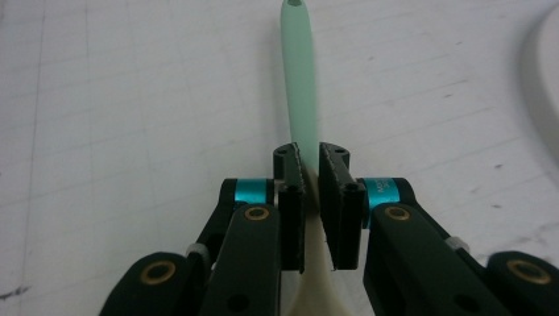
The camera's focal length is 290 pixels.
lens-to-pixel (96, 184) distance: 12 cm
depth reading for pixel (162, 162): 12 cm
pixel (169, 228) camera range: 11 cm
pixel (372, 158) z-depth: 13 cm
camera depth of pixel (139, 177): 12 cm
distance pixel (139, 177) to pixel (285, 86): 8 cm
